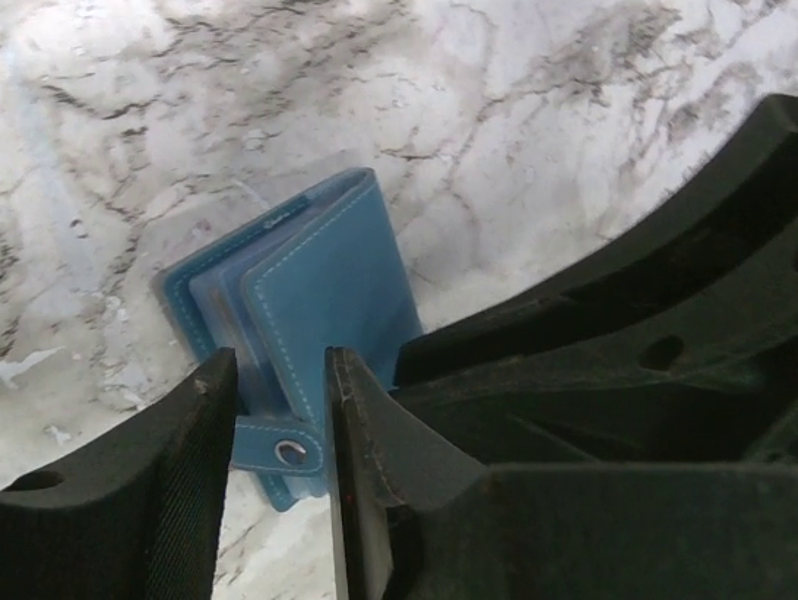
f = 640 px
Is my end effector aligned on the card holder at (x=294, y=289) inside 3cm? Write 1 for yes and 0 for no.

1

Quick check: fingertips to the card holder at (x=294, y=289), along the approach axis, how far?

1.3in

